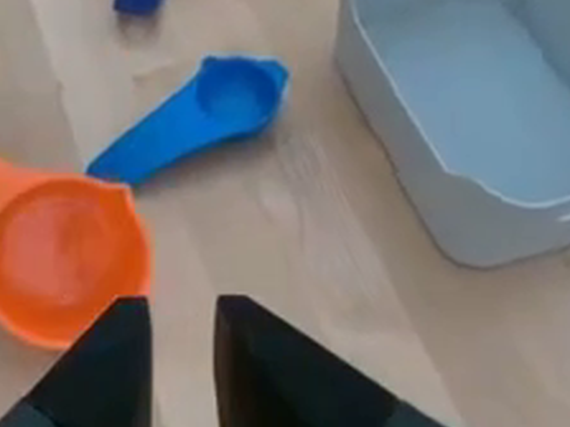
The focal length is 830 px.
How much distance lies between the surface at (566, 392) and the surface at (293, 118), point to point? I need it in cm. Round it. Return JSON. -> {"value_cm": 21}
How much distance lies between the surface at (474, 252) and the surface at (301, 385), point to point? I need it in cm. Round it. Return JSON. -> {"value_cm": 39}
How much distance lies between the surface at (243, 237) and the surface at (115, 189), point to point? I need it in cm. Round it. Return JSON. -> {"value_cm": 10}
